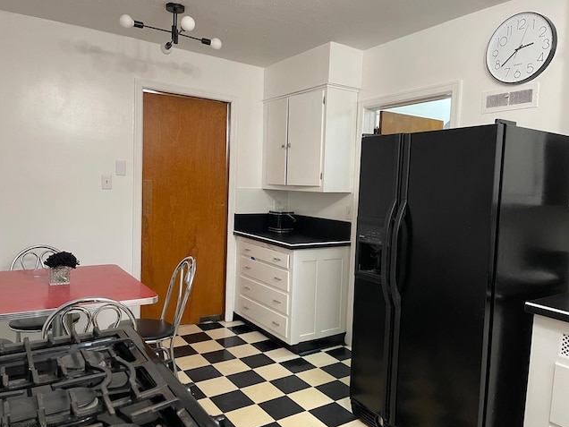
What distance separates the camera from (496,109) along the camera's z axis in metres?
2.51

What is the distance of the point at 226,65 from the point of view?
388cm

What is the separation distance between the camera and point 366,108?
3460 millimetres

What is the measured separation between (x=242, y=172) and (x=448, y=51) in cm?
206

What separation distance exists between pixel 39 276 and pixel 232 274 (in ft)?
6.05

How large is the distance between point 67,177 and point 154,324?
1410 mm

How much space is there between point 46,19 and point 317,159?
220 cm

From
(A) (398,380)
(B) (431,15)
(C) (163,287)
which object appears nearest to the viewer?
(A) (398,380)

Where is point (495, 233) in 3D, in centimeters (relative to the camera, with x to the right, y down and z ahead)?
(89, 8, 181)

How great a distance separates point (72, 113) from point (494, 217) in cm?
293

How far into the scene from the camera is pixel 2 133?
2.97 metres

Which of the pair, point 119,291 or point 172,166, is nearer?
point 119,291

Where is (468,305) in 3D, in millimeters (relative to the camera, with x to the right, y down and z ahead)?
(805, 403, 1877)

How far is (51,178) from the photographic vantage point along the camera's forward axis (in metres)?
3.15

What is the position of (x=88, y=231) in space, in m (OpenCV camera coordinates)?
(-1.52, 0.14, 3.32)

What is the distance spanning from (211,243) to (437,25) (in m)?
2.55

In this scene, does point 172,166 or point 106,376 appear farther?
point 172,166

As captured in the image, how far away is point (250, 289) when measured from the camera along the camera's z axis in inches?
151

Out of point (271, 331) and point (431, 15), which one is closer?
point (431, 15)

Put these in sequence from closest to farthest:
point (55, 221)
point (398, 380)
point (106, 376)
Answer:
point (106, 376)
point (398, 380)
point (55, 221)

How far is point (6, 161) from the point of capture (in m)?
3.00

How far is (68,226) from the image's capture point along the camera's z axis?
324cm

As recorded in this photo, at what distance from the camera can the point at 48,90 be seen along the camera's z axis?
3.11 m
